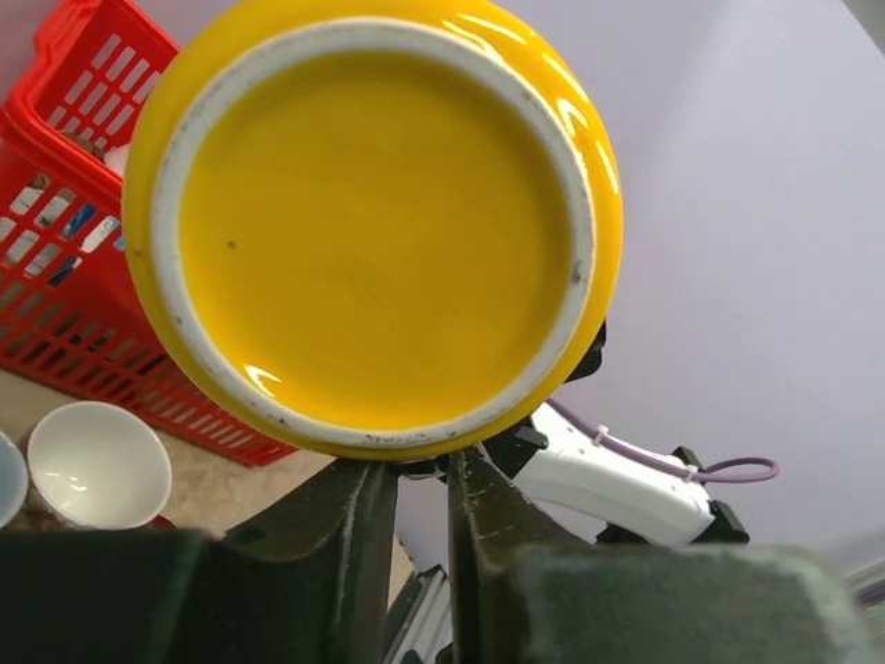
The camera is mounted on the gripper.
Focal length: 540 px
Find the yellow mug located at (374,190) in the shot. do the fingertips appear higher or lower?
lower

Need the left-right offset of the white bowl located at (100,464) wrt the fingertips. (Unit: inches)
left by 11.6 inches

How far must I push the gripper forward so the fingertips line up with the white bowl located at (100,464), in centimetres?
roughly 14.6 centimetres

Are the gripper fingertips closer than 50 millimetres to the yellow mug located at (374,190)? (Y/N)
N

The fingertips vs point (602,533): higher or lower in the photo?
higher

